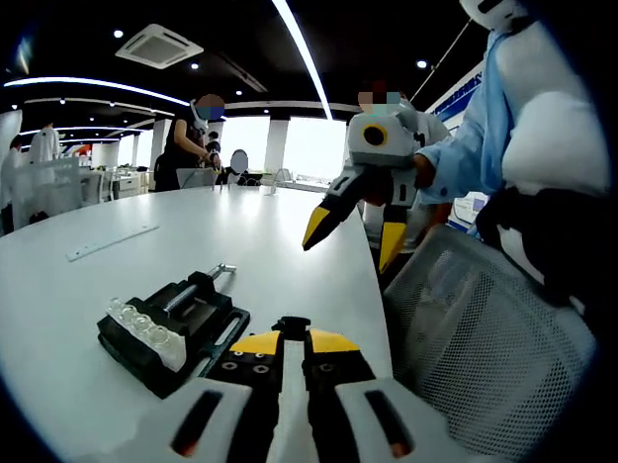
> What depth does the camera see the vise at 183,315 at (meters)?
0.181 meters
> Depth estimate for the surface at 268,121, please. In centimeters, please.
501.4 centimeters
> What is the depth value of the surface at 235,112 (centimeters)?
509.7 centimeters
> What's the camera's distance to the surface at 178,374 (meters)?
0.119 meters
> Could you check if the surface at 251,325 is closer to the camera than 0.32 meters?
Yes
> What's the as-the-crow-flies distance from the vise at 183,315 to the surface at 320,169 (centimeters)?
498.3 centimeters
